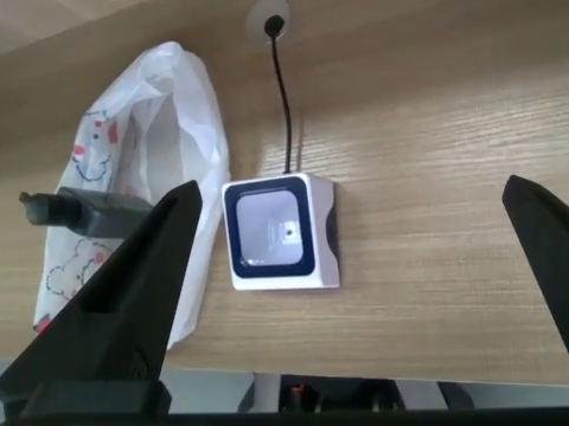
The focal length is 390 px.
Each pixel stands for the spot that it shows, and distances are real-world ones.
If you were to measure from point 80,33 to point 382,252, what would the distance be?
0.55m

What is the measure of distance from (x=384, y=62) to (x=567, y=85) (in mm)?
169

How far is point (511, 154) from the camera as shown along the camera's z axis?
331 mm

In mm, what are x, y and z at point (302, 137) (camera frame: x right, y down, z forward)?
(21, -82, 423)

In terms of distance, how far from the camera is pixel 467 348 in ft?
1.09

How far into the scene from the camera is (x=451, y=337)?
33.8 centimetres

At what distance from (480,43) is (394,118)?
0.349 ft

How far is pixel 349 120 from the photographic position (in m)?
0.40

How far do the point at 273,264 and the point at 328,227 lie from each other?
6.5 cm

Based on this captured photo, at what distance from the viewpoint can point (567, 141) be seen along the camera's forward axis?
313mm

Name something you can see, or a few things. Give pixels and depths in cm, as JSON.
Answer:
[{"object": "scanner", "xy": [280, 231], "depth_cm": 35.5}, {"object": "bag", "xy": [167, 118], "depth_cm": 49.2}]

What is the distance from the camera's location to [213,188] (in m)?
0.42

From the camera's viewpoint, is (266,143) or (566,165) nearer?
(566,165)

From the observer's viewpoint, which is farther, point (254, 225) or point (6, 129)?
point (6, 129)

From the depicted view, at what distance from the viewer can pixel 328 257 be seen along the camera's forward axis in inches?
14.40

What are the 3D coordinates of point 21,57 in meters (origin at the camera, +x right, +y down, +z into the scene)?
(-0.414, -0.247, 0.649)

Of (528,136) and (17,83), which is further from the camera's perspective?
(17,83)

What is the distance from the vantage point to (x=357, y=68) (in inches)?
15.88
